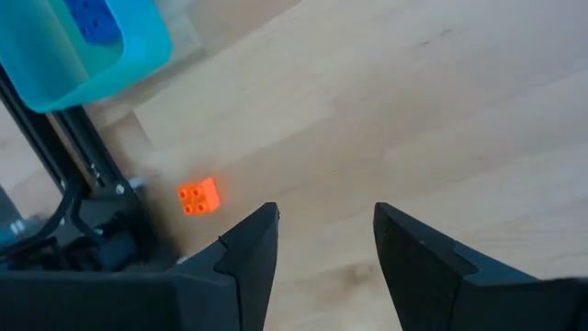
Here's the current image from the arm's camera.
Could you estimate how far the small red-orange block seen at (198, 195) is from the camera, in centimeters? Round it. 31 cm
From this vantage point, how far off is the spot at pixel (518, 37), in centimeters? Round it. 21 cm
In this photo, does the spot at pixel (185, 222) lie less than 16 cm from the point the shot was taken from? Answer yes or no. No
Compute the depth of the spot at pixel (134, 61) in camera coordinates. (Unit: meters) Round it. 0.23 m
